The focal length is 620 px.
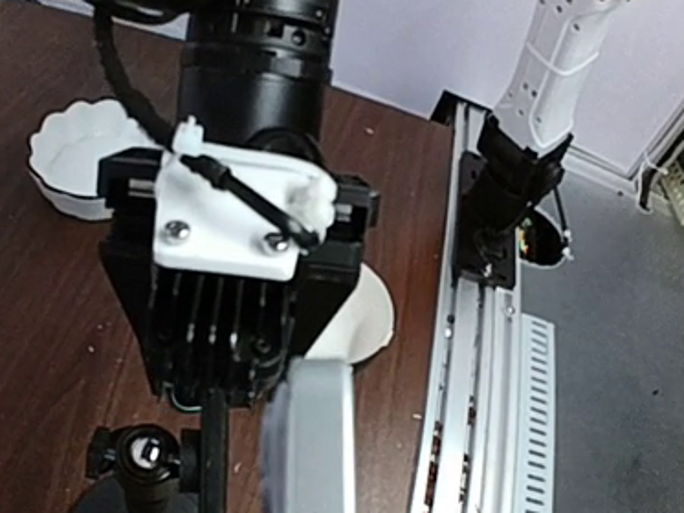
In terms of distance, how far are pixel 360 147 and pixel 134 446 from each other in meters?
0.527

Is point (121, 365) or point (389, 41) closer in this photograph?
point (121, 365)

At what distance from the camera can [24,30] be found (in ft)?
2.258

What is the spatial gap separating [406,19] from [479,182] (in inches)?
10.19

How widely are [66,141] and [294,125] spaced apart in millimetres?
442

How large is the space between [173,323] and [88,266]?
0.398 m

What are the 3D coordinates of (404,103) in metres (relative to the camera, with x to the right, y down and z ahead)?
(0.088, -0.215, 0.848)

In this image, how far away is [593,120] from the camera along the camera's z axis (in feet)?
2.589

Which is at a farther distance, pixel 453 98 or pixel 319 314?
pixel 453 98

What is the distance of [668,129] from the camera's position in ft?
2.517

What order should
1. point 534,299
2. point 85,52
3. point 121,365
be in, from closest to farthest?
point 121,365
point 534,299
point 85,52

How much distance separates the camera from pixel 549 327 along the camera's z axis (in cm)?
60.6

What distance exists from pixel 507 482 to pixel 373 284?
20.2 cm

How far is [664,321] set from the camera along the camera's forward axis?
0.667 m

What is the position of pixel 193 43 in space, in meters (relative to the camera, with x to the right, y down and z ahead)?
(-0.052, -0.077, 0.208)

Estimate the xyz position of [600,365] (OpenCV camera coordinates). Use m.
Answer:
(0.268, 0.110, 0.594)

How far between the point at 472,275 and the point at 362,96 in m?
0.294

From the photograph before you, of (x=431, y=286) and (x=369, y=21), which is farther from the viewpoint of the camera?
(x=369, y=21)

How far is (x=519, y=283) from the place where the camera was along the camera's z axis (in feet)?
2.082

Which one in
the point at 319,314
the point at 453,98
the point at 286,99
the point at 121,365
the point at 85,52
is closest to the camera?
the point at 286,99

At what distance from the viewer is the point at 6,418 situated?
40.1 cm

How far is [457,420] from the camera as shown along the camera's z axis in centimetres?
51.1

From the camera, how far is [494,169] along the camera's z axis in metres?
0.606
